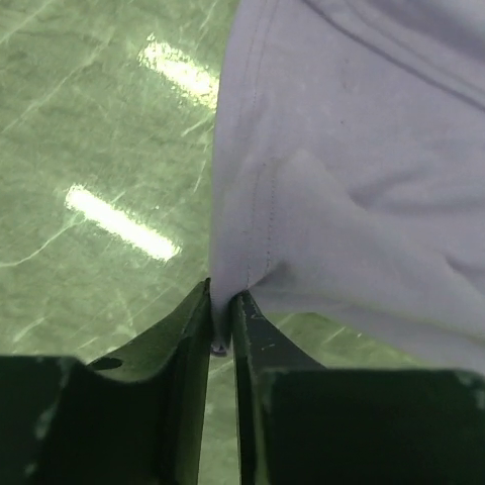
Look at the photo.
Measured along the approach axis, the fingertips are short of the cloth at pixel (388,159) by 11.2 cm.
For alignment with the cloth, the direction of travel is right.
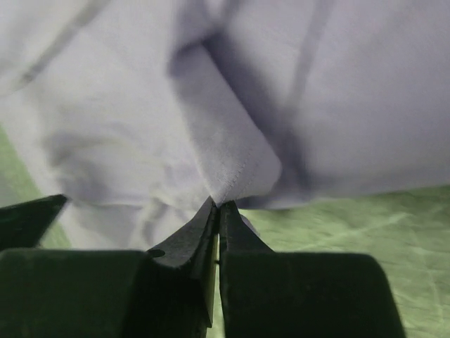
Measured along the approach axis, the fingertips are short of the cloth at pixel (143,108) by 8.8 cm.
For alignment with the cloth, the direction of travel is left.
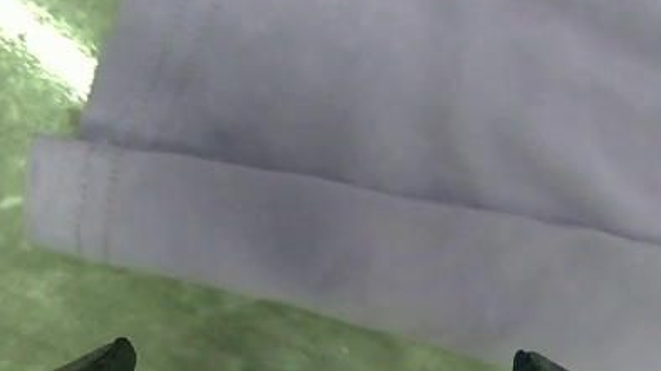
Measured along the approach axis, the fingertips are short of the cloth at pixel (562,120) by 7.1 cm.
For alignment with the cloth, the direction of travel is right.
